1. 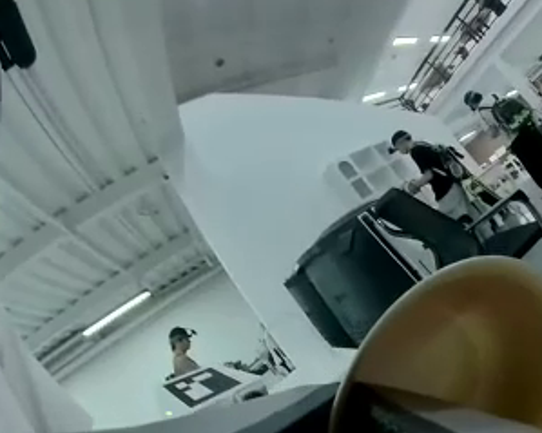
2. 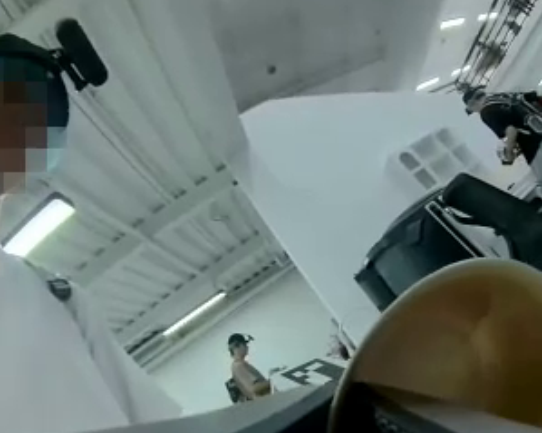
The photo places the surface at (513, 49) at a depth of 3.5 meters.
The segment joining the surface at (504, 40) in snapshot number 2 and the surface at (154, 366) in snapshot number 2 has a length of 9.7 meters.
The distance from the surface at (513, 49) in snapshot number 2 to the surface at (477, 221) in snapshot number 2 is 5.2 meters.
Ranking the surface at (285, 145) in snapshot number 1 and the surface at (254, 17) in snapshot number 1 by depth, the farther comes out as the surface at (254, 17) in snapshot number 1.
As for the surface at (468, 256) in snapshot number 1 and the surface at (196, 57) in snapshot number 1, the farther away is the surface at (196, 57) in snapshot number 1.
